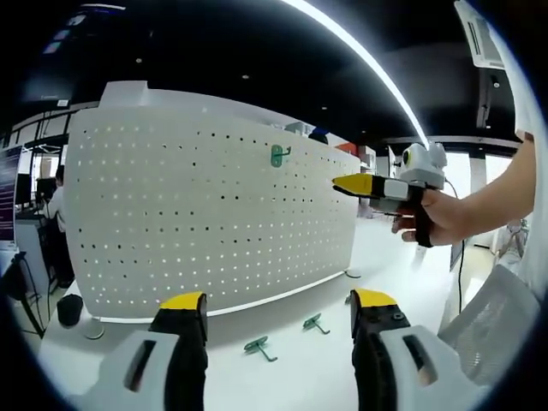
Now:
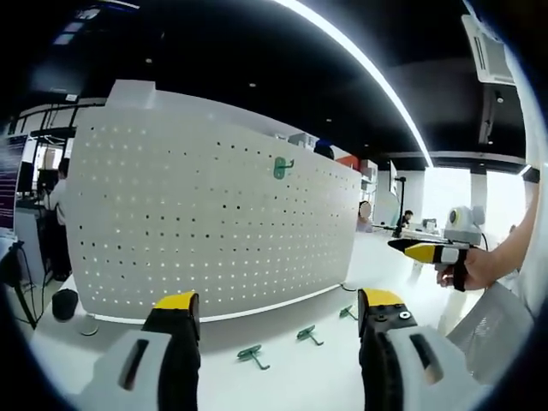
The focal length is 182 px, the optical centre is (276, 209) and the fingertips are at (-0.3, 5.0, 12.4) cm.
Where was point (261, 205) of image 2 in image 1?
[260, 194]
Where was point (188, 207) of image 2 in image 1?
[186, 200]
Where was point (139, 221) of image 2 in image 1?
[138, 218]
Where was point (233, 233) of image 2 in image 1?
[233, 224]
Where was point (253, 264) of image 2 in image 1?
[254, 254]
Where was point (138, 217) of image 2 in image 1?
[136, 215]
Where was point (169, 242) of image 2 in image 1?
[169, 237]
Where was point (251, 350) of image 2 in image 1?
[257, 342]
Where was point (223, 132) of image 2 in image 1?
[218, 123]
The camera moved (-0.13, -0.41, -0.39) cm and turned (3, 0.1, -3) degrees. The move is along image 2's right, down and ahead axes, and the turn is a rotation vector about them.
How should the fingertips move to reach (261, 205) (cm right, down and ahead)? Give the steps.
Match in image 1: (260, 194)
Lens distortion: small
With the camera's turn undone = (260, 194) rotated by (-3, -0.1, 3) degrees = (260, 203)
Shift in y = 203 − 205 = -2 px, too small to triangulate
Estimated depth ≈ 33.9 cm
Right of the camera = (x − centre x) × depth / focal length = (261 − 276) × 33.9 / 182 = -2.8 cm
Down from the camera = (y − centre y) × depth / focal length = (205 − 209) × 33.9 / 182 = -0.7 cm
Offset = (right, down, depth) − fingertips = (-2.8, -0.7, 33.9) − (-0.3, 5.0, 12.4) = (-2.5, -5.7, 21.5) cm
Would closing now pinch that exact spot? no
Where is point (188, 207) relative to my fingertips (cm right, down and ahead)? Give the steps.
Match in image 1: (186, 200)
Lens distortion: small
With the camera's turn undone = (186, 200) rotated by (-3, -0.1, 3) degrees = (186, 205)
Shift in x = 186 − 188 = -2 px, too small to triangulate
Estimated depth ≈ 26.4 cm
Right of the camera ≈ -13.9 cm
Down from the camera ≈ -0.3 cm
Offset = (right, down, depth) − fingertips = (-13.9, -0.3, 26.4) − (-0.3, 5.0, 12.4) = (-13.6, -5.3, 14.0) cm
Would closing now pinch that exact spot? no
